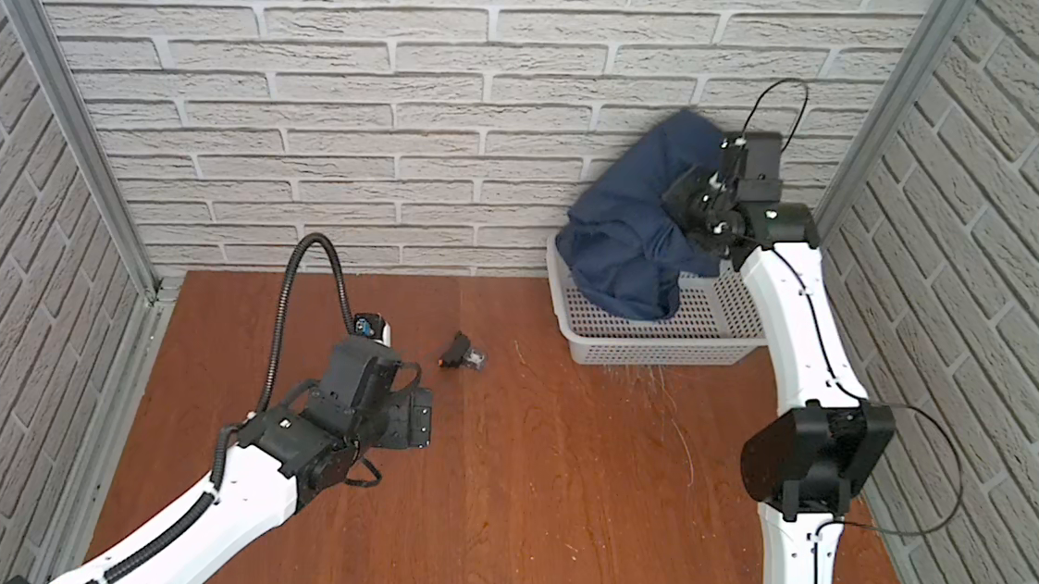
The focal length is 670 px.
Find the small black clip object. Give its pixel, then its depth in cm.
(460, 354), 112.3 cm
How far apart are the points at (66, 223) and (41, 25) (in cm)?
27.0
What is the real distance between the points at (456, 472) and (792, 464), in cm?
48.8
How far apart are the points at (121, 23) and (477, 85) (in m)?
0.499
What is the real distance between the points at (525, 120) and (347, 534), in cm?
67.4
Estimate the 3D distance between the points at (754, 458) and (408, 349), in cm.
61.6
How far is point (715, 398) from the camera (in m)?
1.098
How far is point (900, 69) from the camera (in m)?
0.957
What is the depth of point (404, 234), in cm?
119.8
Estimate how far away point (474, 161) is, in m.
1.089
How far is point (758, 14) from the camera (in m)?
0.914
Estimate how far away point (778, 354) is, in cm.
66.0
